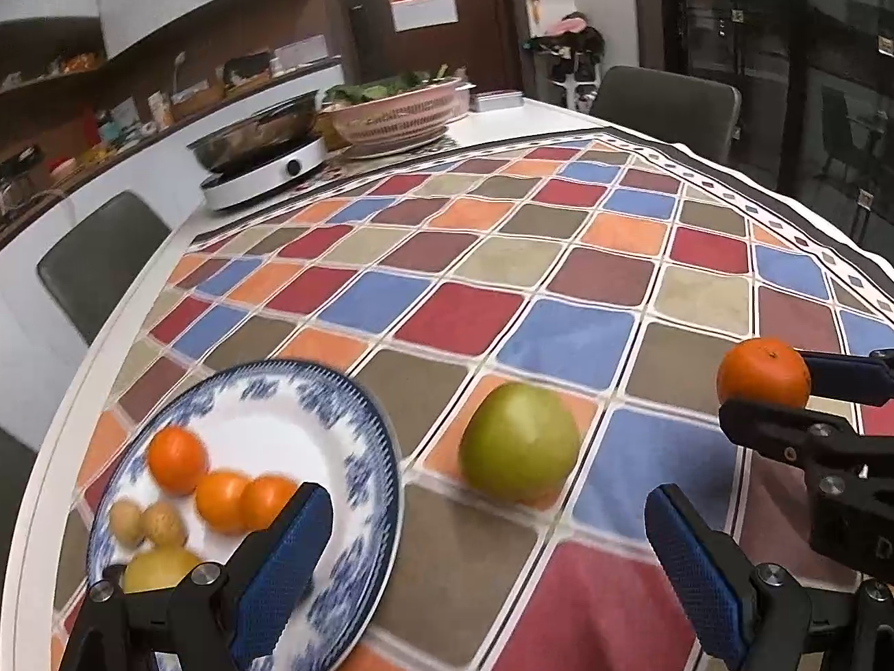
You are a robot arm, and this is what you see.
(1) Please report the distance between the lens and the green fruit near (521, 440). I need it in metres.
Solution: 0.151 m
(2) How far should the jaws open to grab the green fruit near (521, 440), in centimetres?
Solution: 4.4 cm
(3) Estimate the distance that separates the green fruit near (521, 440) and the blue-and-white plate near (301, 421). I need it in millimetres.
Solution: 135 mm
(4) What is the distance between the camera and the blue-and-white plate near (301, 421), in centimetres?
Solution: 21.8 cm
